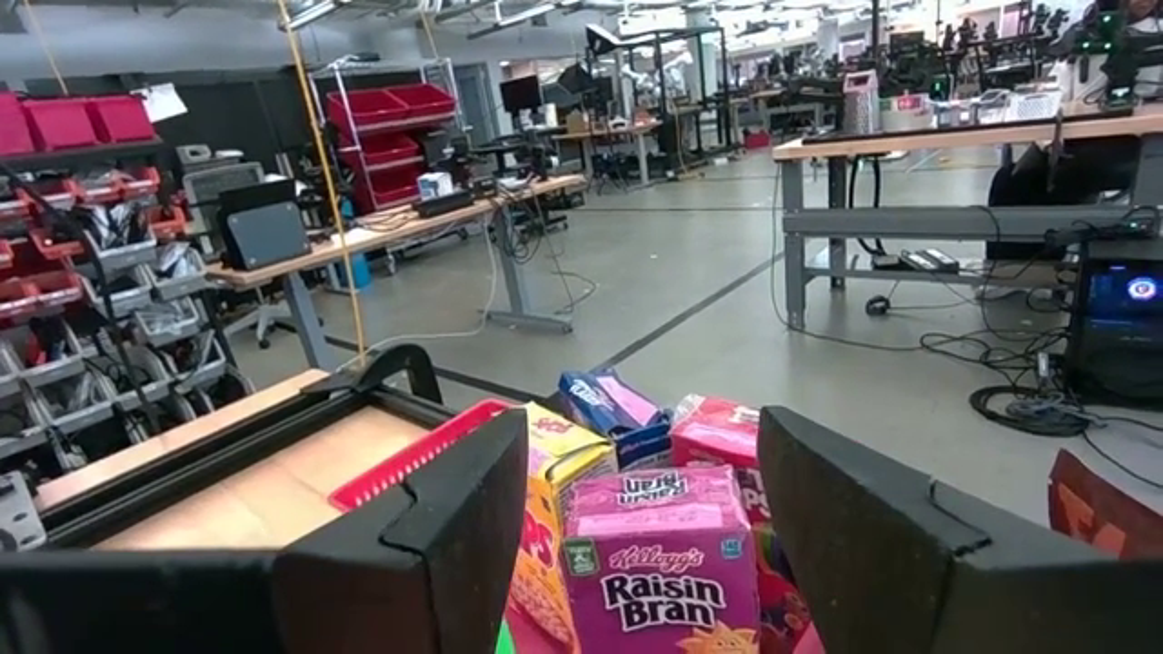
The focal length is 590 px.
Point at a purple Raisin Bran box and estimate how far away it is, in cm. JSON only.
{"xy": [656, 547], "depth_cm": 21.9}
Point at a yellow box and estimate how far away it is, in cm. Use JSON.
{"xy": [571, 453], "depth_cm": 27.3}
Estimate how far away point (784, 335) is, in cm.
263.9
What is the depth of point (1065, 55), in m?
2.017
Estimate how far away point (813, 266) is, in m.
2.718
